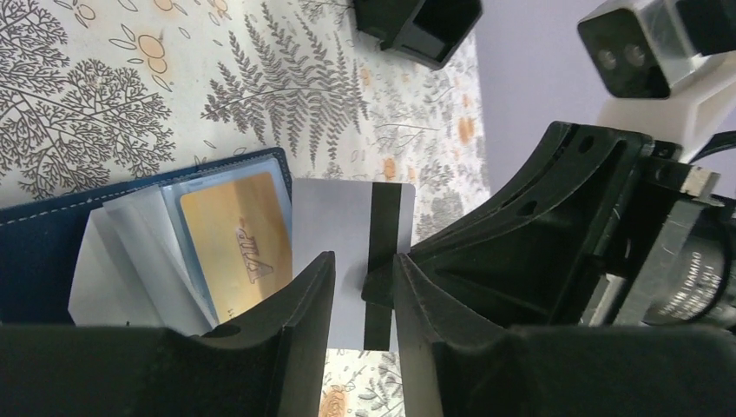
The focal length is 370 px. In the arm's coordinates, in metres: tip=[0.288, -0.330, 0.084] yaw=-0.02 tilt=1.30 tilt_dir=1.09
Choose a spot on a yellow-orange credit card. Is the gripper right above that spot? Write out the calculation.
Yellow-orange credit card: pixel (233, 216)
Going straight down, the gripper lands at: (252, 262)
Gap right in the image ~ -0.012 m
Gap up in the image ~ 0.021 m
Image right, in the arm's axes = (cos(yaw), sin(yaw)) = (cos(-0.02), sin(-0.02)) = (1.000, -0.020)
Image up, in the arm's axes = (-sin(yaw), cos(yaw)) = (0.020, 1.000)
Move = gap right * image right + gap up * image up = -0.012 * (1.000, -0.020) + 0.021 * (0.020, 1.000) = (-0.012, 0.021) m
Goal = tip + move = (0.288, -0.330) + (-0.012, 0.021) = (0.276, -0.309) m
Length of the move = sqrt((-0.012)**2 + 0.021**2) = 0.024 m
Lined up (within 0.02 m)? 0.024 >= 0.02, so no
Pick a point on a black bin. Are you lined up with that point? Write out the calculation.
Black bin: pixel (420, 28)
Going straight down, the gripper lands at: (252, 262)
Gap right in the image ~ 0.139 m
Gap up in the image ~ 0.202 m
Image right, in the arm's axes = (cos(yaw), sin(yaw)) = (cos(-0.02), sin(-0.02)) = (1.000, -0.020)
Image up, in the arm's axes = (-sin(yaw), cos(yaw)) = (0.020, 1.000)
Move = gap right * image right + gap up * image up = 0.139 * (1.000, -0.020) + 0.202 * (0.020, 1.000) = (0.143, 0.199) m
Goal = tip + move = (0.288, -0.330) + (0.143, 0.199) = (0.431, -0.131) m
Length of the move = sqrt(0.143**2 + 0.199**2) = 0.245 m
Lined up (within 0.02 m)? 0.245 >= 0.02, so no
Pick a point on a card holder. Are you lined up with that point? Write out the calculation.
Card holder: pixel (42, 226)
Going straight down, the gripper lands at: (252, 262)
Gap right in the image ~ -0.082 m
Gap up in the image ~ 0.009 m
Image right, in the arm's axes = (cos(yaw), sin(yaw)) = (cos(-0.02), sin(-0.02)) = (1.000, -0.020)
Image up, in the arm's axes = (-sin(yaw), cos(yaw)) = (0.020, 1.000)
Move = gap right * image right + gap up * image up = -0.082 * (1.000, -0.020) + 0.009 * (0.020, 1.000) = (-0.082, 0.011) m
Goal = tip + move = (0.288, -0.330) + (-0.082, 0.011) = (0.206, -0.319) m
Length of the move = sqrt((-0.082)**2 + 0.011**2) = 0.083 m
Lined up (within 0.02 m)? 0.083 >= 0.02, so no
